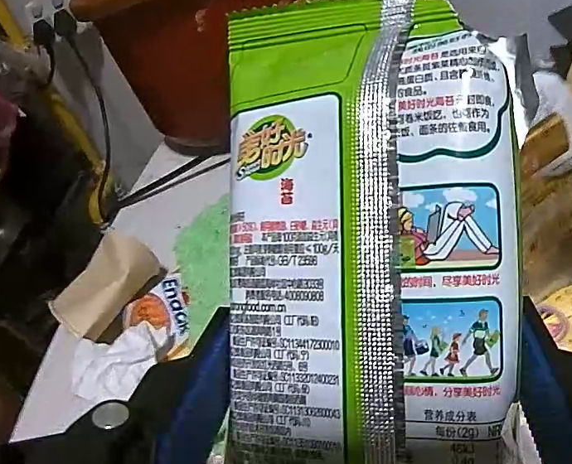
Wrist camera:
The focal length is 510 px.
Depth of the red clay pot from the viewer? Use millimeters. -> About 345 mm.
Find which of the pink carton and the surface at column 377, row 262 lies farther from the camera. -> Can't see any pink carton.
